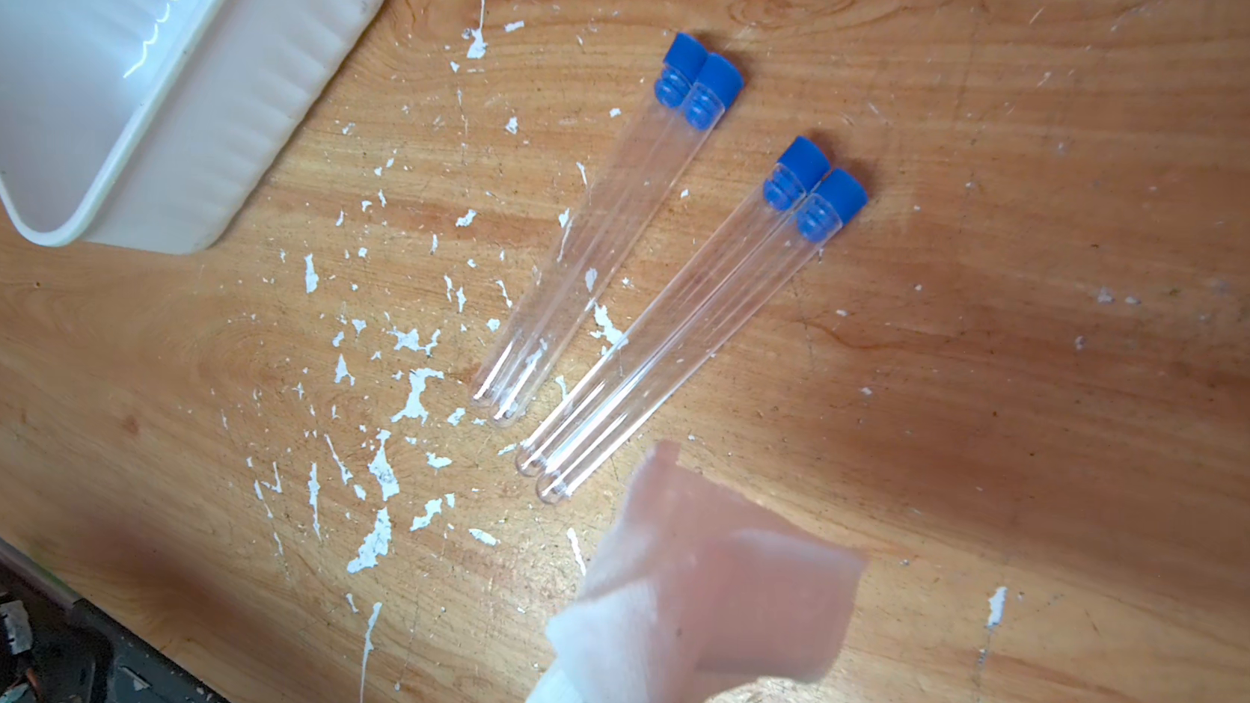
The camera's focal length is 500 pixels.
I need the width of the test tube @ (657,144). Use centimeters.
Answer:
About 3.0 centimetres across.
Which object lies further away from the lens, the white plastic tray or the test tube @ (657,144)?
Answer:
It's the white plastic tray.
